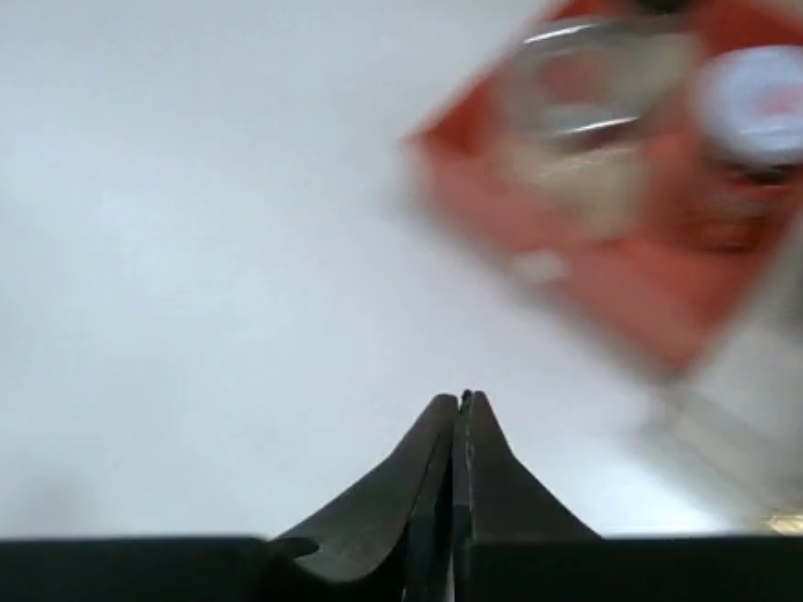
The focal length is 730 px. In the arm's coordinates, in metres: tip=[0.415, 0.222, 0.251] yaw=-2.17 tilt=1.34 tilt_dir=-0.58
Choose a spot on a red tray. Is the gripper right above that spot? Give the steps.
Red tray: at (631, 283)
Going straight down, the gripper lands at: (504, 565)
Gap right in the picture: about 0.062 m
Gap up in the picture: about 0.110 m
Picture right, in the arm's axes = (cos(yaw), sin(yaw)) = (cos(-2.17), sin(-2.17)) = (-0.564, -0.826)
Picture up, in the arm's axes = (-sin(yaw), cos(yaw)) = (0.826, -0.564)
Move = gap right * picture right + gap up * picture up = 0.062 * (-0.564, -0.826) + 0.110 * (0.826, -0.564) = (0.056, -0.113) m
Target = tip + move = (0.415, 0.222) + (0.056, -0.113) = (0.471, 0.109) m
Distance to move = sqrt(0.056^2 + (-0.113)^2) = 0.126 m
Lined up (within 0.02 m)? 0.126 >= 0.02, so no
